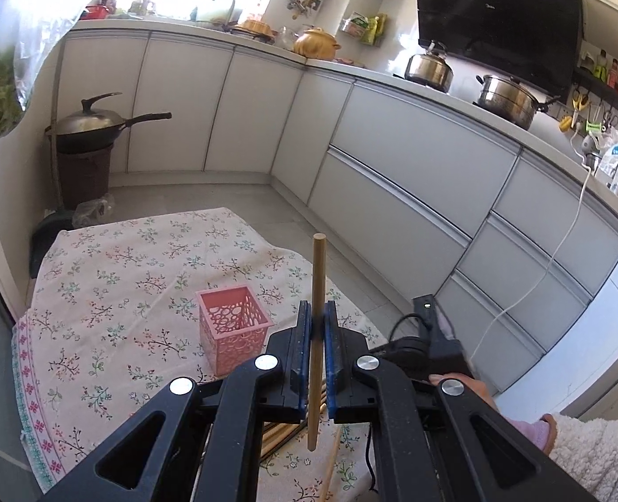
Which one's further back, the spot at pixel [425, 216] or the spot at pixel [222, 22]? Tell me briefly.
The spot at pixel [222, 22] is further away.
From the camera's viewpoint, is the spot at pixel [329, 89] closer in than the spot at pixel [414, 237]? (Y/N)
N
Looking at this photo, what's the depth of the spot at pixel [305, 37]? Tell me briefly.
The depth is 42.1 inches.
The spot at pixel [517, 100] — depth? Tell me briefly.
Somewhere near 26.3 inches.
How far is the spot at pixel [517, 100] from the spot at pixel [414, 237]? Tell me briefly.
Approximately 27.2 inches.
